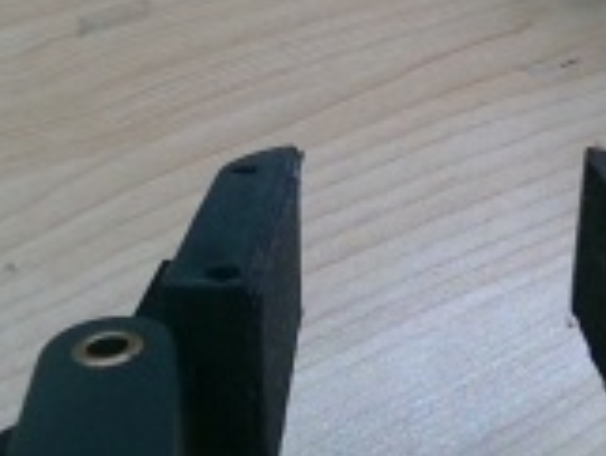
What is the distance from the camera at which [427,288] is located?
0.560 feet

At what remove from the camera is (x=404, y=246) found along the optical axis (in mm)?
178

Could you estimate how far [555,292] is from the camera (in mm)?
170

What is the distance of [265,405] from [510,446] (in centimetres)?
8.2

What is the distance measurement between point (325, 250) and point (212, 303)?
0.342ft

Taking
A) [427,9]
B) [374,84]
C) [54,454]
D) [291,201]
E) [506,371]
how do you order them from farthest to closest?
[427,9], [374,84], [506,371], [291,201], [54,454]

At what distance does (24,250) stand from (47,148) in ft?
0.104

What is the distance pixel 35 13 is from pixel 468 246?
14.3cm

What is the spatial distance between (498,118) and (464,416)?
8.8cm

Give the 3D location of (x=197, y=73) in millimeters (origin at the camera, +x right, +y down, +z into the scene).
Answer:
(-28, -41, 218)

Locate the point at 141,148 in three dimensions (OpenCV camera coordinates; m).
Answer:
(-0.038, -0.019, 0.198)

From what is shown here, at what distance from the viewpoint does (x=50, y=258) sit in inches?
6.90

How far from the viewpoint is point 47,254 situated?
6.92 inches

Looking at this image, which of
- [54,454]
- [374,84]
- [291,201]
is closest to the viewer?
[54,454]

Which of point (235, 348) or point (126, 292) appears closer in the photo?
point (235, 348)

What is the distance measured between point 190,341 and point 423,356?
0.092 m

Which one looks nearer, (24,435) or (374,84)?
(24,435)

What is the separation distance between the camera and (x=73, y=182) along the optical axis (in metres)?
0.190

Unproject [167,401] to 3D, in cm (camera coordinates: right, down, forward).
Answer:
(-1.0, 1.3, 6.4)

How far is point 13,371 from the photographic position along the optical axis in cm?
15.7

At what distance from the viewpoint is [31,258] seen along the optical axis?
0.575 ft

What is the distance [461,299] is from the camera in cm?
16.9

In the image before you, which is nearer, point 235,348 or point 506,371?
point 235,348
